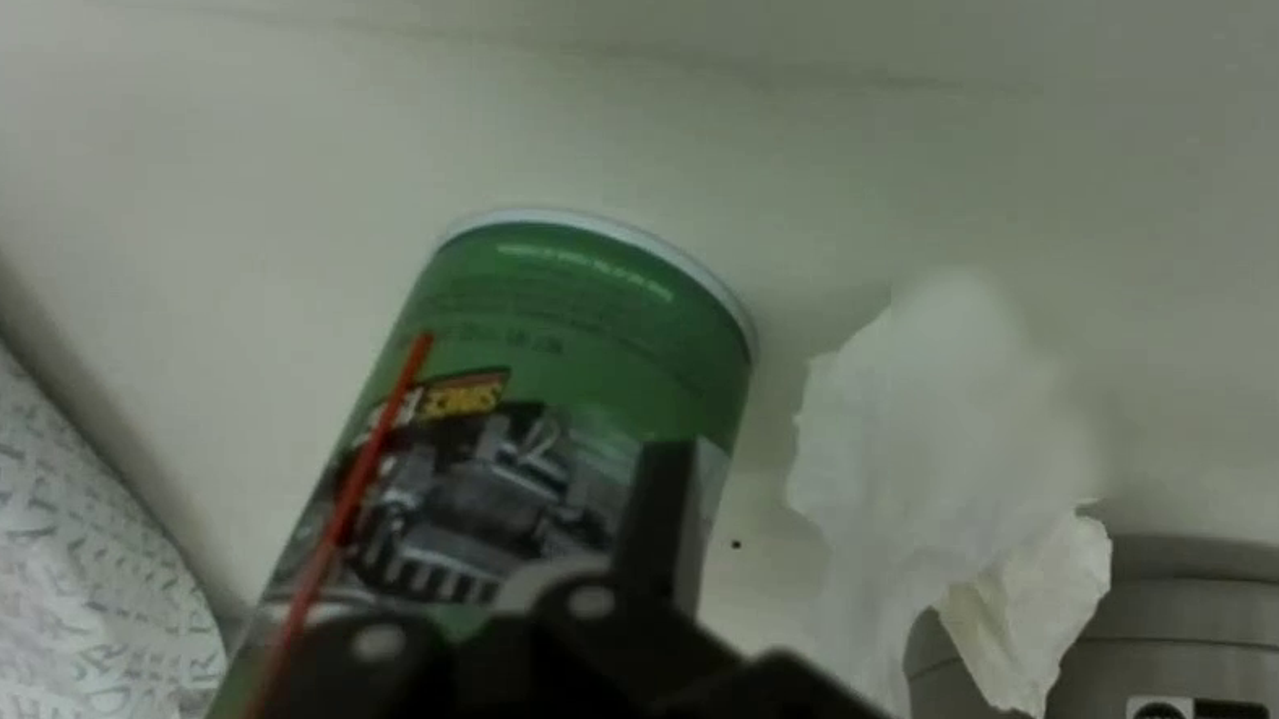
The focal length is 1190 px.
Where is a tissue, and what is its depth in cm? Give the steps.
Position in the image: (924, 555)
Edges: (917, 287), (966, 666)
Span in the image = sqrt((966 - 917)**2 + (666 - 287)**2) = 382 px
True span ~ 6.9 cm
Distance from the camera = focal length * true span / span in the image = 1190 * 6.9 / 382 = 21.5 cm
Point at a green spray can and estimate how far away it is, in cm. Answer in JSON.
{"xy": [593, 356], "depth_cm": 19.0}
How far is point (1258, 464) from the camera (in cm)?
22.5
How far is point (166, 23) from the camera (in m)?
0.184
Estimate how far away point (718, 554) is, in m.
0.307
